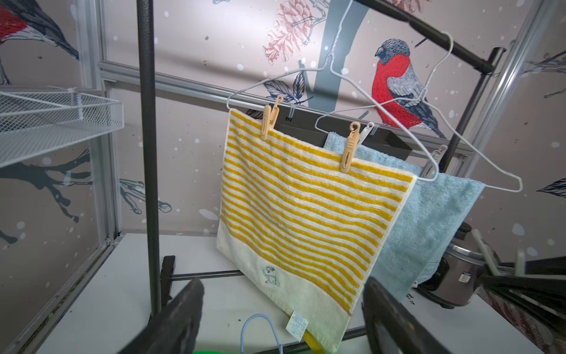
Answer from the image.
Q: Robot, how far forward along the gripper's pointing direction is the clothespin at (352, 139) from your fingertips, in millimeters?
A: Around 202 mm.
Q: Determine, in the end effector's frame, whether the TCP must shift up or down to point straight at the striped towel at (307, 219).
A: Down.
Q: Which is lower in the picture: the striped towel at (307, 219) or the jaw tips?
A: The jaw tips.
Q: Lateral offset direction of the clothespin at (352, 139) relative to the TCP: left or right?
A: Right.
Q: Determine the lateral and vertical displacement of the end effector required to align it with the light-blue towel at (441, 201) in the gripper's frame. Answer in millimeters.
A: Right: 320 mm / down: 139 mm.
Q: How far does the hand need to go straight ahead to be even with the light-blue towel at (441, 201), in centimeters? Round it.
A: Around 27 cm.
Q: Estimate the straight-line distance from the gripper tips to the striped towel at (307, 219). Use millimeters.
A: Around 259 mm.
